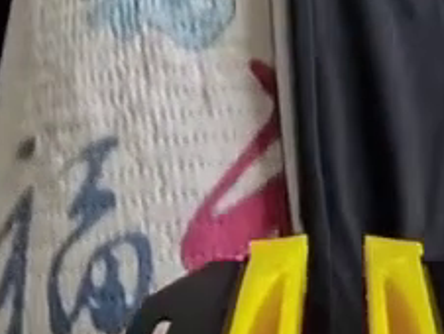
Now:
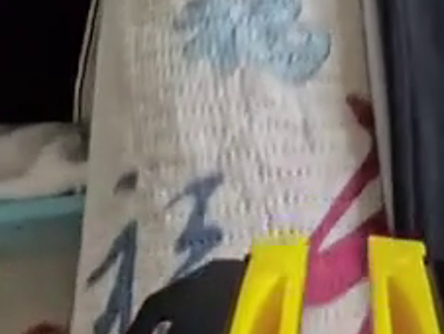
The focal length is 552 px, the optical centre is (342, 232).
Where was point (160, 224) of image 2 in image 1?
[54, 190]
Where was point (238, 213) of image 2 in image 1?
[131, 176]
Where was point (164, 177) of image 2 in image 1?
[60, 143]
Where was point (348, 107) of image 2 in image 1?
[250, 71]
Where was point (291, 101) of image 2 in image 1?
[192, 66]
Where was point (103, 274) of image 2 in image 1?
out of view
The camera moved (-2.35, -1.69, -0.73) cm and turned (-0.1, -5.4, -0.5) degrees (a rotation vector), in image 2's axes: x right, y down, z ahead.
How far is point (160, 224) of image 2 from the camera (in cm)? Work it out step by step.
Same point in image 1: (54, 190)
Lens distortion: too large to triangulate
Depth: about 25.8 cm
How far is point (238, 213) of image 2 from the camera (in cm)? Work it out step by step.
Same point in image 1: (131, 176)
Lens distortion: too large to triangulate
Depth: about 25.5 cm
